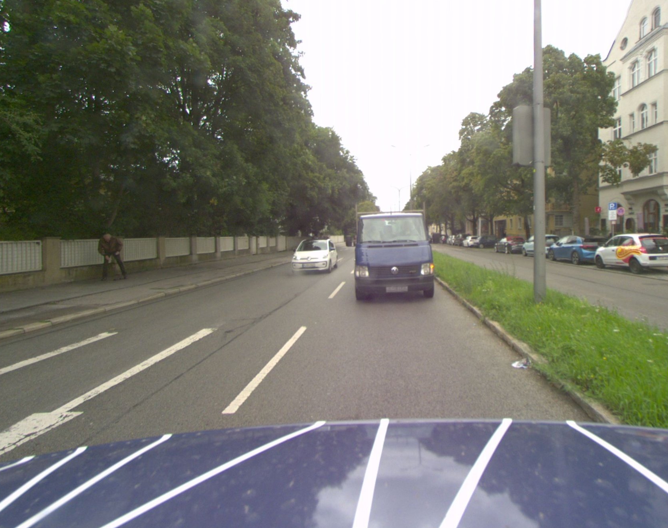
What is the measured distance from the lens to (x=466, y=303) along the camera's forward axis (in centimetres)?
740

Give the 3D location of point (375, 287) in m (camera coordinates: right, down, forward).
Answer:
(0.97, 0.49, 7.96)

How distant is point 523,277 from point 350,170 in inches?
1288

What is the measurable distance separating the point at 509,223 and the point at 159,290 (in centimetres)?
5359

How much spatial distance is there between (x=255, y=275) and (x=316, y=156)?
27827 millimetres

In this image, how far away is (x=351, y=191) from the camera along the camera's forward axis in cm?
4305

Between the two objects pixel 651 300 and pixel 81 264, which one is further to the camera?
pixel 81 264

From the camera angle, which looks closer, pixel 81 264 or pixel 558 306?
pixel 558 306

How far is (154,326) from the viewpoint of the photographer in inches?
316

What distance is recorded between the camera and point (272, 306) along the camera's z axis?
943 cm

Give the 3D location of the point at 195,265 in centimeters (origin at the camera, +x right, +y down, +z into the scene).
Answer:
(-714, 3, 2073)

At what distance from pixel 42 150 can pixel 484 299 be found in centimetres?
1238

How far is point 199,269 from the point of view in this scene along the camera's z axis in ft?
61.5

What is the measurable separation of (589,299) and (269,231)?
2810cm

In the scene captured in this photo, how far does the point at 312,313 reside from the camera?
8.28 meters

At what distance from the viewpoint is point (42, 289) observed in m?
12.4

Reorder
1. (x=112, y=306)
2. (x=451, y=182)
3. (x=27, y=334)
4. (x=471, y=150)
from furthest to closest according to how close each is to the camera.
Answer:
1. (x=451, y=182)
2. (x=471, y=150)
3. (x=112, y=306)
4. (x=27, y=334)

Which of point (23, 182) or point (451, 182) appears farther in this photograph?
point (451, 182)

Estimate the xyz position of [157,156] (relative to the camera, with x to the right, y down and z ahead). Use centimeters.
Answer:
(-553, -350, 1236)

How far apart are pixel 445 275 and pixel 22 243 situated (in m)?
12.5

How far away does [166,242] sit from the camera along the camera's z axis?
18688 mm

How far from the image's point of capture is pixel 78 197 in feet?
44.0

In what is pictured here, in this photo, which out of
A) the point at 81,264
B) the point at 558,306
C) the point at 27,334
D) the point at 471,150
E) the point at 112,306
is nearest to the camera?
the point at 558,306
